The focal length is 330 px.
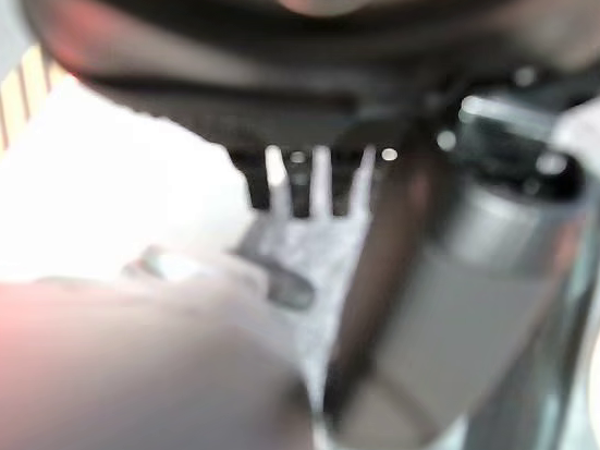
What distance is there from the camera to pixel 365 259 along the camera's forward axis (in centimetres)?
7.4

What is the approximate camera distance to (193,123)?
0.066m

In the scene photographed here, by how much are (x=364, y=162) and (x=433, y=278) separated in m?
0.085

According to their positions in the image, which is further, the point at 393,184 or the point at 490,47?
the point at 393,184

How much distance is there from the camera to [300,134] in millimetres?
66

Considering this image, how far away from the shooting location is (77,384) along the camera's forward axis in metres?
0.094

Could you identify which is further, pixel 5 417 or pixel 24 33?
pixel 24 33

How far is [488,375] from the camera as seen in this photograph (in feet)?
0.203

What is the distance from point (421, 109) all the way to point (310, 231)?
54.6 centimetres

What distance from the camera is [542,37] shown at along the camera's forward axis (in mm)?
39

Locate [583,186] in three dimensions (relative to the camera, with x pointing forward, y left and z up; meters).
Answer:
(0.045, -0.041, 0.006)

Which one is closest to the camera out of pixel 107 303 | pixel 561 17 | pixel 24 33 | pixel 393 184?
pixel 561 17

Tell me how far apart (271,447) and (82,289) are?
113 millimetres

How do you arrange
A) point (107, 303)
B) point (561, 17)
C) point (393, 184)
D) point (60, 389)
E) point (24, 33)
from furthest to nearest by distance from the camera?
point (24, 33), point (107, 303), point (60, 389), point (393, 184), point (561, 17)

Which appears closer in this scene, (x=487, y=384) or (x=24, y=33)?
(x=487, y=384)

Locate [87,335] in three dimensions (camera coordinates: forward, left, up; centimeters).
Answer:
(11.6, 7.3, -3.8)

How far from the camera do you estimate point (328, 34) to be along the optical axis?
4.2 cm

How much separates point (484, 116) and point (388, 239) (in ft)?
0.084

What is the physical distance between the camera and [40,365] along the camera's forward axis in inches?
3.72

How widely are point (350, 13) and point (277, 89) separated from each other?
0.015 m

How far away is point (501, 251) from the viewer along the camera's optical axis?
44 millimetres

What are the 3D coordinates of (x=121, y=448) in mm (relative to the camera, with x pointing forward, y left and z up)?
(83, 45, -57)

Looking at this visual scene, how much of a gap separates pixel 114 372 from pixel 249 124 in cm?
9.0
